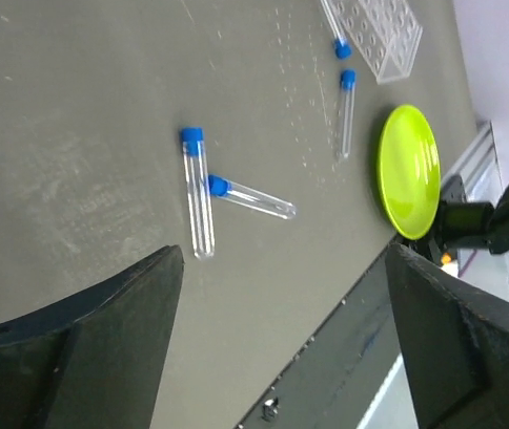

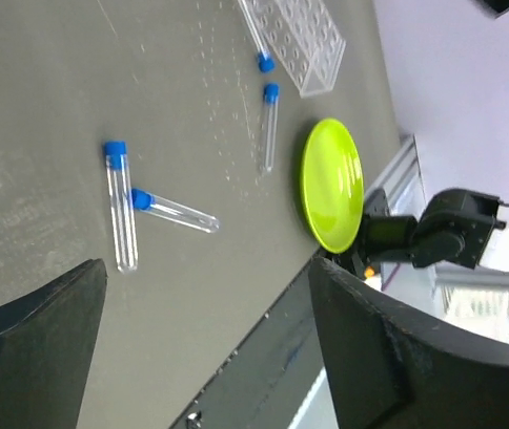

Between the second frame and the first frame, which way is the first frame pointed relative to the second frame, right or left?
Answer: left
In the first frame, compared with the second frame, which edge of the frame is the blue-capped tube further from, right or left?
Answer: left
